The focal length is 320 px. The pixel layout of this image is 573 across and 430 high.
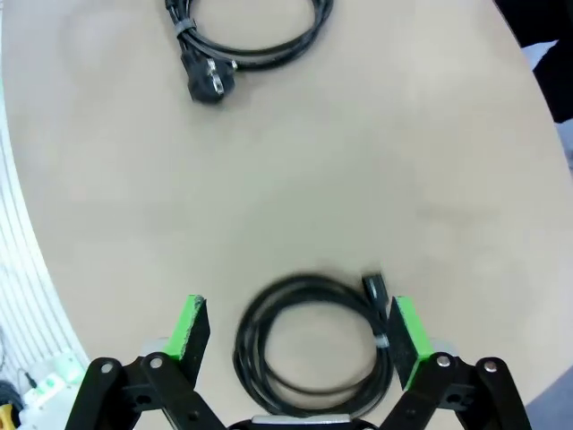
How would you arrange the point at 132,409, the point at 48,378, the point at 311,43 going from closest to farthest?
the point at 132,409 → the point at 311,43 → the point at 48,378

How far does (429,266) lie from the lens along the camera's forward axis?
0.930 ft

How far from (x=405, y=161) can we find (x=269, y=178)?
124 millimetres

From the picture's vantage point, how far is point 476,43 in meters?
0.27

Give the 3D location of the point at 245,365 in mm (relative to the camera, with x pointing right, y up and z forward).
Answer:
(-39, -132, 278)

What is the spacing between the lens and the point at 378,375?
0.28 meters

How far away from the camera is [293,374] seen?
0.953 ft

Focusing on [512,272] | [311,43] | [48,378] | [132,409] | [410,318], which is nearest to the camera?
[132,409]

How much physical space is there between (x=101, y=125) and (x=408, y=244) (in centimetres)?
31.7

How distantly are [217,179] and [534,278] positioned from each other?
0.35 m

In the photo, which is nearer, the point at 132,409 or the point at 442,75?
the point at 132,409

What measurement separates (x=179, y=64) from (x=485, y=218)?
0.33 metres

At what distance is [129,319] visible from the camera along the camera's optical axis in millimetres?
287

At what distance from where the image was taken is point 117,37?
267mm

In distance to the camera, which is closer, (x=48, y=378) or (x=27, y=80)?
(x=27, y=80)

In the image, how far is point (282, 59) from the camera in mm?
263

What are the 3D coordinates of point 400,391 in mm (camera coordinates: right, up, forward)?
(118, -177, 293)

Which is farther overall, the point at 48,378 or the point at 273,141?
the point at 48,378

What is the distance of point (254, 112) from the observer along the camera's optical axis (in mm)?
274

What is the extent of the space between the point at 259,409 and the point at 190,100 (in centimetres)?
31.0

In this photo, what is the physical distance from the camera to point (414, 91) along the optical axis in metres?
0.27

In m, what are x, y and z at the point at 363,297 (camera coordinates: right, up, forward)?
(0.066, -0.066, 0.273)

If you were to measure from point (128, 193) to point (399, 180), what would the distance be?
0.25 meters
